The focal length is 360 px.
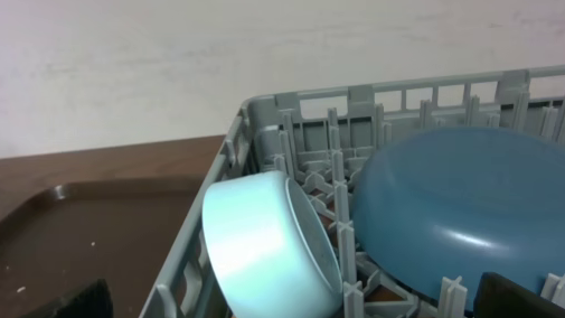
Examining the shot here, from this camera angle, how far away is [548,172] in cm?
25.0

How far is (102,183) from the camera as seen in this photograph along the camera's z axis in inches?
20.67

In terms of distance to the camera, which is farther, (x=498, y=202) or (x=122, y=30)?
(x=122, y=30)

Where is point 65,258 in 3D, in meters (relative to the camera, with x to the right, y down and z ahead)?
(-0.233, 0.107, 0.389)

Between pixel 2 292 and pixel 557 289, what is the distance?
0.458 meters

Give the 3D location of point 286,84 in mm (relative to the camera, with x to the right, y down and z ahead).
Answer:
(8, -120, 596)

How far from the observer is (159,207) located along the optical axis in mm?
453

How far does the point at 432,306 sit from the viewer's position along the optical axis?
25.8 centimetres

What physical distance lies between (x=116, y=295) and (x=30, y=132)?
47.5 cm

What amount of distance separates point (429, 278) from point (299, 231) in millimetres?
92

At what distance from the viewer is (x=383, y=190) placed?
0.263m

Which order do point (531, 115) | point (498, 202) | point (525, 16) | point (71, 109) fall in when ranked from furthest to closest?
point (71, 109) > point (525, 16) > point (531, 115) > point (498, 202)

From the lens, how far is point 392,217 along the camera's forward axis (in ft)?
0.800

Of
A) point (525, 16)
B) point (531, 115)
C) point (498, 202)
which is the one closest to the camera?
point (498, 202)

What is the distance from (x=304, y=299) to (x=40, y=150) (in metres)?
0.670

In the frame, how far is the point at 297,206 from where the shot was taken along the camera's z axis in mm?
220

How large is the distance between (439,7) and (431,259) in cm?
44.8

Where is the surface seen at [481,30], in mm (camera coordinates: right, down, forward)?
(301, -193, 546)

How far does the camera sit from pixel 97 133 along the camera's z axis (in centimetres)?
65.3

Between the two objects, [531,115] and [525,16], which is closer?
[531,115]

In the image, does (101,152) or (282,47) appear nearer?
(282,47)

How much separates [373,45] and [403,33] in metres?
0.048

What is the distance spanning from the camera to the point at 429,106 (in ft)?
1.517
